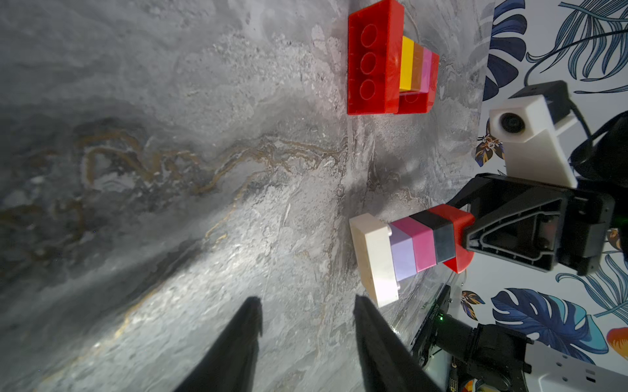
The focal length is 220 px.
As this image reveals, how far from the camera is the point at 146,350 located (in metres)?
0.098

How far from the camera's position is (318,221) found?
0.164m

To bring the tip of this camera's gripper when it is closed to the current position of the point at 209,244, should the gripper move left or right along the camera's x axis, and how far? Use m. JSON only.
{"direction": "left", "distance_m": 0.050}

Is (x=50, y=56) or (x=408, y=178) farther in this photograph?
(x=408, y=178)

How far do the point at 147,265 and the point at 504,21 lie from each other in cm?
75.3

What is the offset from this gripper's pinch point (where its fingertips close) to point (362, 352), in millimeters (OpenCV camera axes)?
(21, 11, -9)

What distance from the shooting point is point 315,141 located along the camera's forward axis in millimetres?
149

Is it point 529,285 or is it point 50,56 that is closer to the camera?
point 50,56

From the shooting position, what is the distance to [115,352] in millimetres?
90

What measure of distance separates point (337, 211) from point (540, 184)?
0.194 meters

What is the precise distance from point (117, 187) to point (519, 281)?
2.818ft

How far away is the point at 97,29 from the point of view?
7.2 centimetres

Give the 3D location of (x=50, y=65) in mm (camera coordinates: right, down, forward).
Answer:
(-79, -34, 66)

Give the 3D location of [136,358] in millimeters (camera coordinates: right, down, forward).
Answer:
(-75, 71, 96)

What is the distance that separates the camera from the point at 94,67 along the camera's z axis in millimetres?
73

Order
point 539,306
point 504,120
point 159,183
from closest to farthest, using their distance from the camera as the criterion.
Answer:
point 159,183, point 504,120, point 539,306

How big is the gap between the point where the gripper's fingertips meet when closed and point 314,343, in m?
0.121

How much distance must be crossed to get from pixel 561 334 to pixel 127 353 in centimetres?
90.4

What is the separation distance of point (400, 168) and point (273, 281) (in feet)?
0.596

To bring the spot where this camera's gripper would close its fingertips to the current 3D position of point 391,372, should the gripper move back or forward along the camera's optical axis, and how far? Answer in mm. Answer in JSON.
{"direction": "back", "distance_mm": 35}

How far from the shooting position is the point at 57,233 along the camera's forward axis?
0.073 m

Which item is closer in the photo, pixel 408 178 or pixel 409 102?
pixel 409 102

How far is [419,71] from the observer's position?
0.564 ft

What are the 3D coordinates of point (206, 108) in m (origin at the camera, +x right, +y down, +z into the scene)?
(-0.046, -0.033, 0.099)

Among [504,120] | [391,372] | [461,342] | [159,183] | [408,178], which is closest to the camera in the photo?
[391,372]

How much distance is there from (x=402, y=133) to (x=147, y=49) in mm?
225

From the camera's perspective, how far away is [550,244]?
19.3cm
